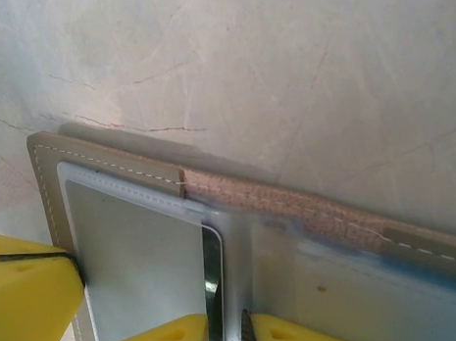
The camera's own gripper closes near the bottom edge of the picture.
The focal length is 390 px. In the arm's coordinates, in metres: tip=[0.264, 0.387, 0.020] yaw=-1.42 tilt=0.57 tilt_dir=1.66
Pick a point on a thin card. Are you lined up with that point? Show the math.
Thin card: pixel (214, 286)
Going straight down, the gripper lands at: (230, 331)
Gap right in the picture ≈ -0.004 m
Gap up in the picture ≈ 0.012 m
Picture right, in the arm's axes = (cos(yaw), sin(yaw)) = (cos(-1.42), sin(-1.42)) = (0.150, -0.989)
Picture up, in the arm's axes = (-sin(yaw), cos(yaw)) = (0.989, 0.150)
Move = gap right × picture right + gap up × picture up = -0.004 × (0.150, -0.989) + 0.012 × (0.989, 0.150) = (0.011, 0.006) m
Target = tip + move = (0.264, 0.387) + (0.011, 0.006) = (0.275, 0.393) m
Length of the move = √(0.011² + 0.006²) = 0.013 m
Lined up (within 0.02 m)? 0.013 < 0.02, so yes
